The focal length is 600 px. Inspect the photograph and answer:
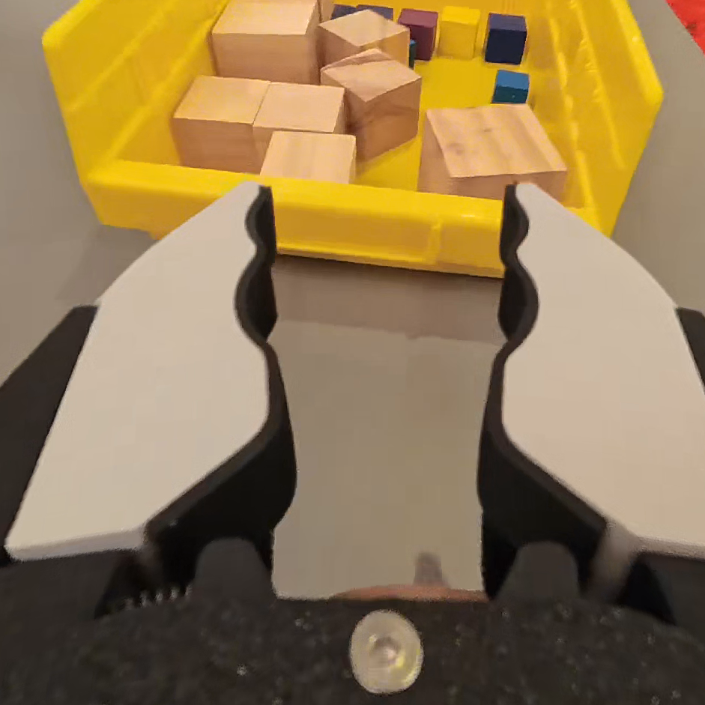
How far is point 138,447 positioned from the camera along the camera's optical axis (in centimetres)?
7.5

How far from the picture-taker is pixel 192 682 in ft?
0.179

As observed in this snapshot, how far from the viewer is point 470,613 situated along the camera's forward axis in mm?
57

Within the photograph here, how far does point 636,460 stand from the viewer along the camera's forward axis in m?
0.071

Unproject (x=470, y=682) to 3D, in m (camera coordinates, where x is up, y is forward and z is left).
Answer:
(-0.025, 0.053, -0.010)

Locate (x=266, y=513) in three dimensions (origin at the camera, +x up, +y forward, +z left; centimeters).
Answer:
(-1.8, 8.0, 1.0)

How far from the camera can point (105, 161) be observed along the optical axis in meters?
0.238

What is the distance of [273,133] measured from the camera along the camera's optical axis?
26.7 centimetres

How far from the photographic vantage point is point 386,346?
250mm

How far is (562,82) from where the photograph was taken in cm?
28.5

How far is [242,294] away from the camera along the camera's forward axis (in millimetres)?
95
